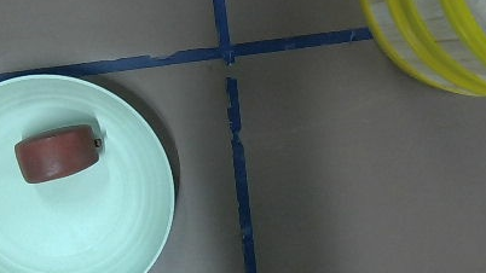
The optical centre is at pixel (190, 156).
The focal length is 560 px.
Query: What are the camera-frame x, y, z coordinates of the dark reddish-brown bun, in cm? The axes are x right, y down, z forward.
Result: [-10.2, -0.1, 42.7]
